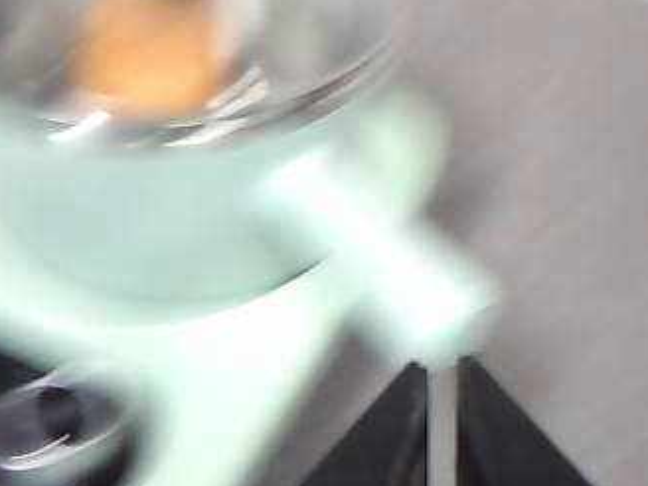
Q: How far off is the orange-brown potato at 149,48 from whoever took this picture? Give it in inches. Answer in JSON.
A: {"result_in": 11.8}
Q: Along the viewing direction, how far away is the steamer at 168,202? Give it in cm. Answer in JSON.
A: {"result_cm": 30.1}
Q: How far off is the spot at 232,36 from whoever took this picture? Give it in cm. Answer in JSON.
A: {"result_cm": 29.6}
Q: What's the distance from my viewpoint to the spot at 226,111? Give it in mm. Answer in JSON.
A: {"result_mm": 281}
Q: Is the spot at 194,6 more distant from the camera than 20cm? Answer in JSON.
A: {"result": true}
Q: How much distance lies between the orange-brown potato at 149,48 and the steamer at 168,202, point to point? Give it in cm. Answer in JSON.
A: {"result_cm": 5.1}
